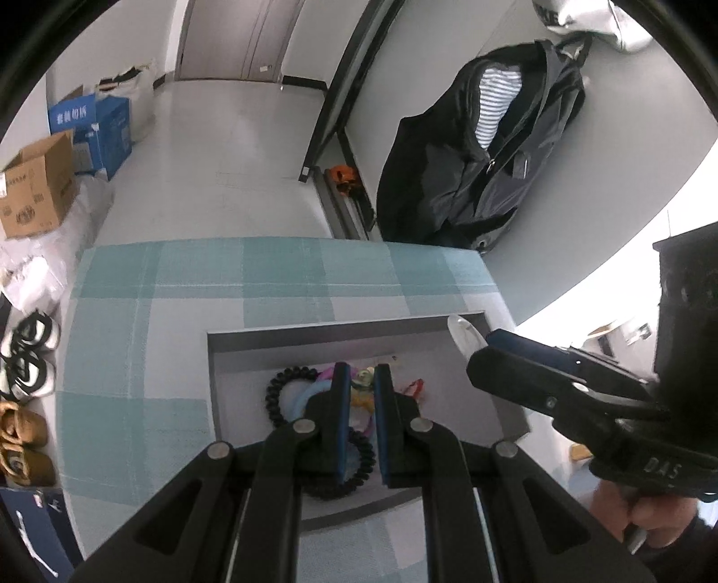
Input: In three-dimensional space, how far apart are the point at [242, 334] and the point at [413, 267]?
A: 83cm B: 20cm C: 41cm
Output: B
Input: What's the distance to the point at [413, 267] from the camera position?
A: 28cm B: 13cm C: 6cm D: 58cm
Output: A
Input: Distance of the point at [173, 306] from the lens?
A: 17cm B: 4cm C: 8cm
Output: A
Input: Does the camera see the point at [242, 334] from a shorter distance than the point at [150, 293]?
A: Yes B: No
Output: A
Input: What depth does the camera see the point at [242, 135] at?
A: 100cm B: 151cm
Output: A
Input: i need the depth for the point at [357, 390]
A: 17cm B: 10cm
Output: A
